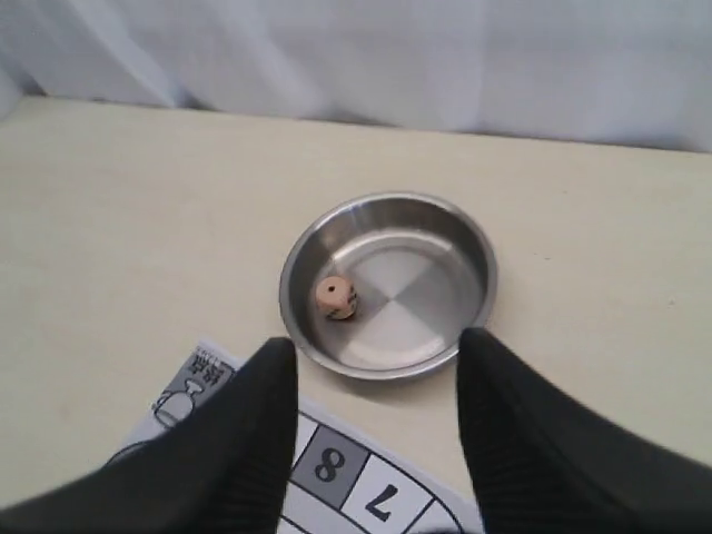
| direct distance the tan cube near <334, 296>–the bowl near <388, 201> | 10.3 cm |
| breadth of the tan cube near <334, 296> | 3.5 cm |
